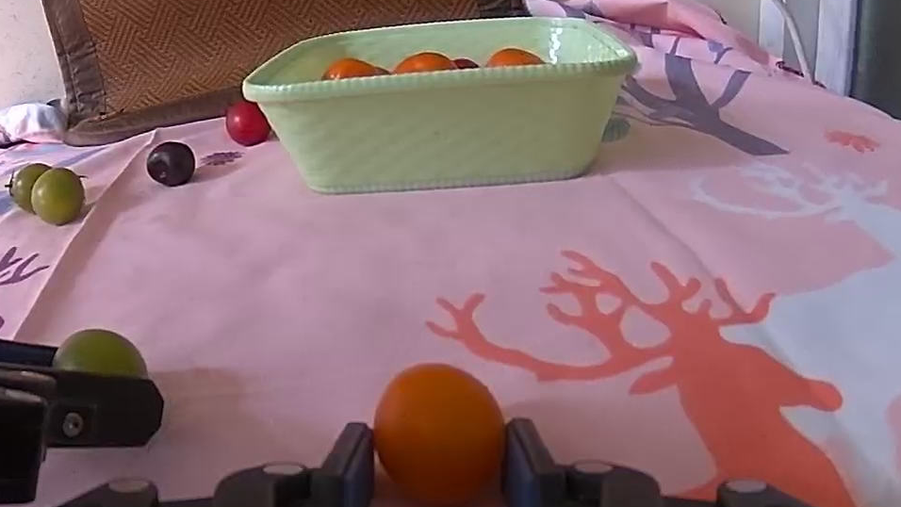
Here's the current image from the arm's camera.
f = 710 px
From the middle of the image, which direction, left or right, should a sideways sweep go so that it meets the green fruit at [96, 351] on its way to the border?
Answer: left
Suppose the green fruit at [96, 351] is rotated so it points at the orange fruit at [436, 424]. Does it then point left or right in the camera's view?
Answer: right
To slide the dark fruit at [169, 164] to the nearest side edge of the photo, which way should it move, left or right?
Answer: left
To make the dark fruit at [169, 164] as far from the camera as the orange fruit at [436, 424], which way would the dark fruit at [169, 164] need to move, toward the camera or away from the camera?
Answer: toward the camera
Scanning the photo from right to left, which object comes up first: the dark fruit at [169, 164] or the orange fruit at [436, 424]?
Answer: the orange fruit
